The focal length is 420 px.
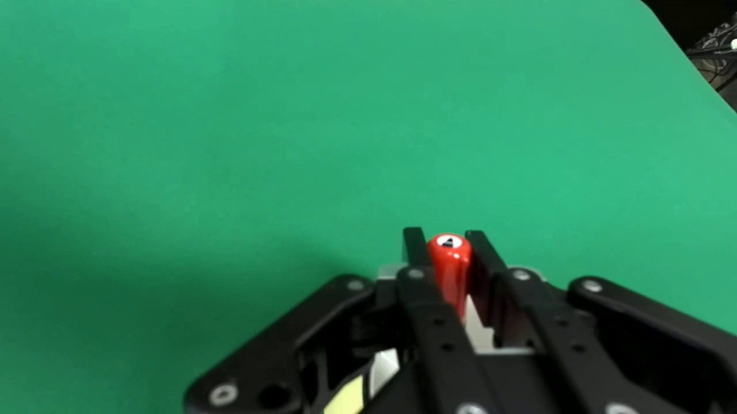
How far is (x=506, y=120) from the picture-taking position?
0.360 metres

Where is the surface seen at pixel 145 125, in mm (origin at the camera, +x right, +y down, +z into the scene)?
(-132, -50, 248)

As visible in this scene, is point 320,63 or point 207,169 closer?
point 207,169

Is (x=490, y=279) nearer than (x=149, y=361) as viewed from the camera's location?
Yes

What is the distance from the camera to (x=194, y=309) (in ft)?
0.705

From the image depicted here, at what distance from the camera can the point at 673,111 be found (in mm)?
461

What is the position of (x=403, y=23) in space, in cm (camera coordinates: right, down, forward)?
(2.8, -16.3, 36.9)

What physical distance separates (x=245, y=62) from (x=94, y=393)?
21.5 cm

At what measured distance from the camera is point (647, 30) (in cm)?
51.9

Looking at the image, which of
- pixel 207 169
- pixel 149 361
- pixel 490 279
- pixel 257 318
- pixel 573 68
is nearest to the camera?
pixel 490 279

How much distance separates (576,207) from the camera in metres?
0.344

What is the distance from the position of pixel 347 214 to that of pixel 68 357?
15.7 centimetres

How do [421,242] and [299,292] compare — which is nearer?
[421,242]

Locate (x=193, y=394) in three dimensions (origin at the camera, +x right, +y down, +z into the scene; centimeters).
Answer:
(-3.4, 3.6, 8.1)

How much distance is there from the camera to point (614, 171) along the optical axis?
14.99 inches

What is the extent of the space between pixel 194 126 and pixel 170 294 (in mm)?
105

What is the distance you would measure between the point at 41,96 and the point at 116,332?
0.141 metres

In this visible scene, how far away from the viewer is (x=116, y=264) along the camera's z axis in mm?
211

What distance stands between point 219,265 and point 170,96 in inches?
4.51

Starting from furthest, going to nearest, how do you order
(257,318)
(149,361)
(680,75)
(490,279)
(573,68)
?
1. (680,75)
2. (573,68)
3. (257,318)
4. (149,361)
5. (490,279)

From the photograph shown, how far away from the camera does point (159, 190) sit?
235mm

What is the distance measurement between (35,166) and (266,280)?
132mm

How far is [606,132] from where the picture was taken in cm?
40.2
